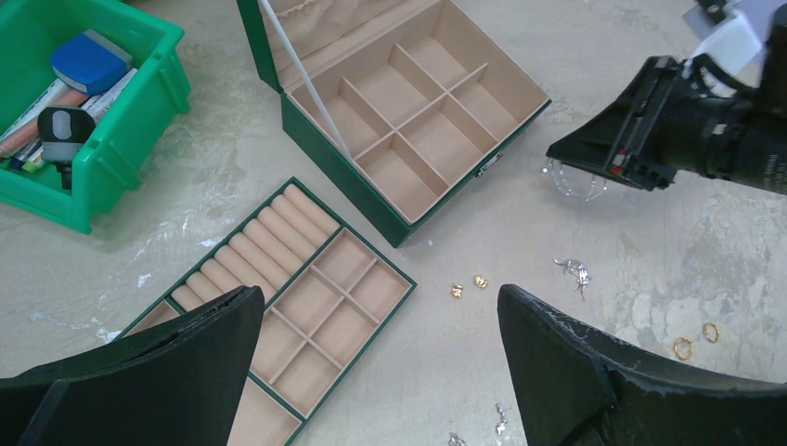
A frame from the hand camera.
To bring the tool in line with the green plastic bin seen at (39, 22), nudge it left.
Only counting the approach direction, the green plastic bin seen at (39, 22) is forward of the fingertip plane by 266 mm.
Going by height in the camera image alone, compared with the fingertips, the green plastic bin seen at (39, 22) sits higher.
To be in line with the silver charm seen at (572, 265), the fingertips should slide 199 mm right.
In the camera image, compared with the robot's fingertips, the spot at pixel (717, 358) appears lower.
